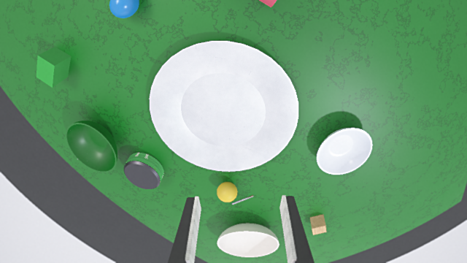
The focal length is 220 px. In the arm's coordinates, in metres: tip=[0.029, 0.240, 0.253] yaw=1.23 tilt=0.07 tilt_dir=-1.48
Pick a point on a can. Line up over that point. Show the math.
Can: pixel (144, 170)
Spot straight below the gripper: (248, 62)
Error right in the picture: about -0.206 m
Error up in the picture: about -0.203 m
Picture right, in the arm's axes = (cos(yaw), sin(yaw)) = (cos(1.23), sin(1.23)) = (0.334, 0.942)
Picture up, in the arm's axes = (-sin(yaw), cos(yaw)) = (-0.942, 0.334)
Move = error right * picture right + error up * picture up = -0.206 * (0.334, 0.942) + (-0.203) * (-0.942, 0.334) = (0.122, -0.262) m
Goal = tip + move = (0.029, 0.240) + (0.122, -0.262) = (0.151, -0.022) m
Distance to move = sqrt(0.122^2 + (-0.262)^2) = 0.289 m
Lined up before the move (within 0.02 m)? 0.289 >= 0.02, so no
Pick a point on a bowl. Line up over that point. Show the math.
Bowl: pixel (344, 150)
Spot straight below the gripper: (248, 62)
Error right in the picture: about 0.187 m
Error up in the picture: about -0.167 m
Picture right, in the arm's axes = (cos(yaw), sin(yaw)) = (cos(1.23), sin(1.23)) = (0.334, 0.942)
Picture up, in the arm's axes = (-sin(yaw), cos(yaw)) = (-0.942, 0.334)
Move = error right * picture right + error up * picture up = 0.187 * (0.334, 0.942) + (-0.167) * (-0.942, 0.334) = (0.220, 0.120) m
Goal = tip + move = (0.029, 0.240) + (0.220, 0.120) = (0.249, 0.360) m
Distance to move = sqrt(0.220^2 + 0.120^2) = 0.251 m
Lined up before the move (within 0.02 m)? 0.251 >= 0.02, so no
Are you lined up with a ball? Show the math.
Ball: pixel (123, 7)
Spot straight below the gripper: (248, 62)
Error right in the picture: about -0.161 m
Error up in the picture: about 0.097 m
Picture right, in the arm's axes = (cos(yaw), sin(yaw)) = (cos(1.23), sin(1.23)) = (0.334, 0.942)
Picture up, in the arm's axes = (-sin(yaw), cos(yaw)) = (-0.942, 0.334)
Move = error right * picture right + error up * picture up = -0.161 * (0.334, 0.942) + 0.097 * (-0.942, 0.334) = (-0.145, -0.119) m
Goal = tip + move = (0.029, 0.240) + (-0.145, -0.119) = (-0.116, 0.121) m
Distance to move = sqrt((-0.145)^2 + (-0.119)^2) = 0.188 m
Lined up (within 0.02 m)? 0.188 >= 0.02, so no
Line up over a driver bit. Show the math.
Driver bit: pixel (242, 199)
Spot straight below the gripper: (248, 62)
Error right in the picture: about -0.012 m
Error up in the picture: about -0.319 m
Picture right, in the arm's axes = (cos(yaw), sin(yaw)) = (cos(1.23), sin(1.23)) = (0.334, 0.942)
Picture up, in the arm's axes = (-sin(yaw), cos(yaw)) = (-0.942, 0.334)
Move = error right * picture right + error up * picture up = -0.012 * (0.334, 0.942) + (-0.319) * (-0.942, 0.334) = (0.296, -0.118) m
Goal = tip + move = (0.029, 0.240) + (0.296, -0.118) = (0.325, 0.122) m
Distance to move = sqrt(0.296^2 + (-0.118)^2) = 0.319 m
Lined up before the move (within 0.02 m)? 0.319 >= 0.02, so no
